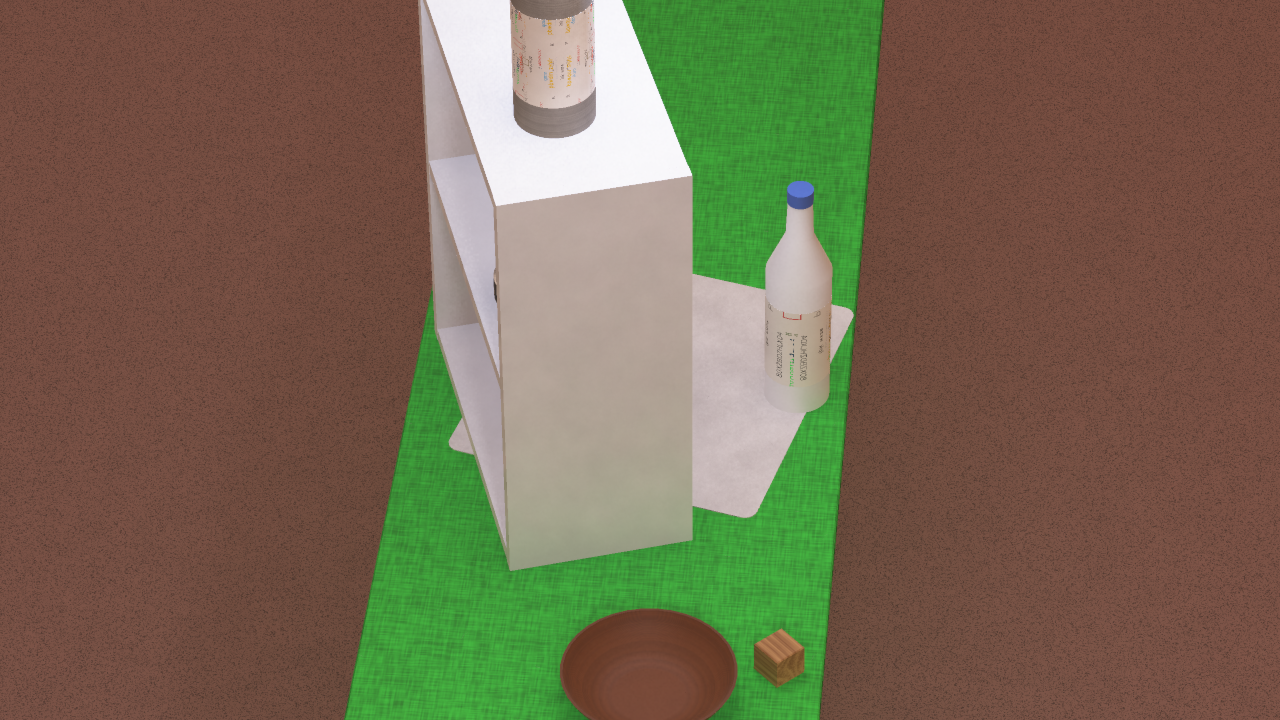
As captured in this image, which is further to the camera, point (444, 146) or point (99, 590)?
point (99, 590)

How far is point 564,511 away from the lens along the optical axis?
490.9cm

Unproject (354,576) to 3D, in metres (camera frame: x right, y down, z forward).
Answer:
(-0.382, 0.289, 5.944)

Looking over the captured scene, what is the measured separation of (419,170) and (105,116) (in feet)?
1.634

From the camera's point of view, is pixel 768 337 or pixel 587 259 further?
pixel 768 337

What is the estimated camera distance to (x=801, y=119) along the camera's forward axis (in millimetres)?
5565

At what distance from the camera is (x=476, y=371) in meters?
5.179

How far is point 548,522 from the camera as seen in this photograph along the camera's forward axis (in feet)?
16.121

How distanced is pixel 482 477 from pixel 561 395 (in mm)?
289

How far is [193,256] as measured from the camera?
6457 mm

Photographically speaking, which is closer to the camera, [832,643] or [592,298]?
[592,298]

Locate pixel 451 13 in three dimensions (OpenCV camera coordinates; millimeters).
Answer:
(-206, -379, 4862)

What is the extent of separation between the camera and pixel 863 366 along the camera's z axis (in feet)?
20.537

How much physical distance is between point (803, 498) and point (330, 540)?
113.9 centimetres

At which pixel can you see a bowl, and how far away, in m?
(648, 667), 4.827 m

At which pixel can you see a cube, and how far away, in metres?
(779, 658), 4.786 metres

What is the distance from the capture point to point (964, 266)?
6.425m

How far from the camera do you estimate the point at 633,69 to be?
478.3 centimetres

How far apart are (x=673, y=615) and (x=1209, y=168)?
201.2 centimetres
